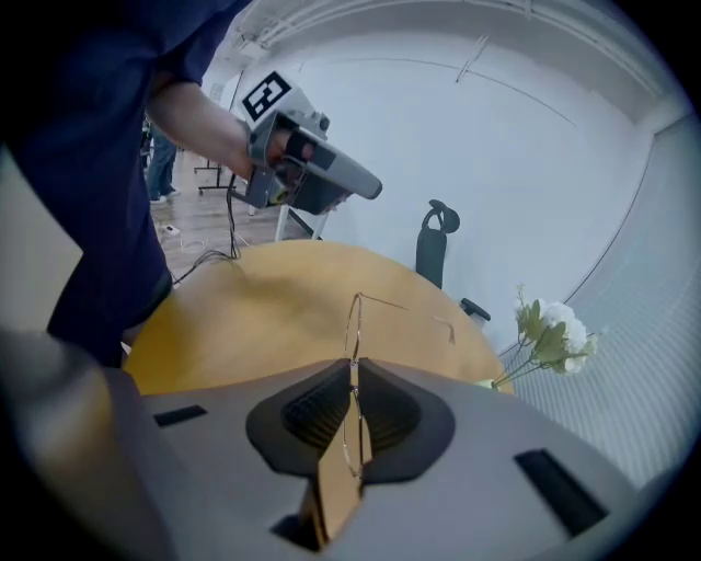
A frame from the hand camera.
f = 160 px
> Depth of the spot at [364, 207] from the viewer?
146.2 centimetres.
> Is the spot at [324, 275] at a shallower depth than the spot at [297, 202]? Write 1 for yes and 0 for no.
0
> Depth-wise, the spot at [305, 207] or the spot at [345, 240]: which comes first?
The spot at [305, 207].
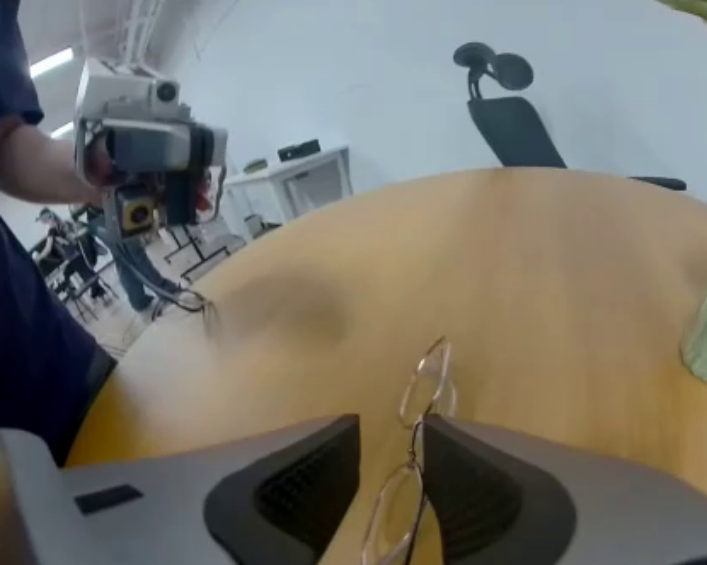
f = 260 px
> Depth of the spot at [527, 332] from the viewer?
15.7 centimetres.
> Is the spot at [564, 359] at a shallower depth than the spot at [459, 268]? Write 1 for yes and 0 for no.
1
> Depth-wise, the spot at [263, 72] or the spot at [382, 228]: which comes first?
The spot at [382, 228].
